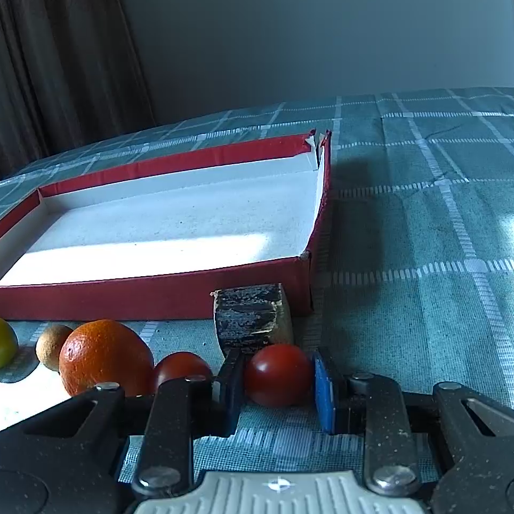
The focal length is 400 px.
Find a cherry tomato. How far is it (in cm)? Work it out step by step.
Location: (277, 374)
Edge pixels: (278, 344), (278, 407)
Apparent size = 407 − 344 = 63 px
True size ≈ 2.2 cm
Distance from the camera = focal length × true size ÷ apparent size = 400 × 2.2 ÷ 63 = 14.0 cm
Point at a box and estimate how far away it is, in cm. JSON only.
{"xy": [132, 242], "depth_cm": 30.5}
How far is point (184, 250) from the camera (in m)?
0.281
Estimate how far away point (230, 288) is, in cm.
19.2
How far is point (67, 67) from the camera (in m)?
1.067
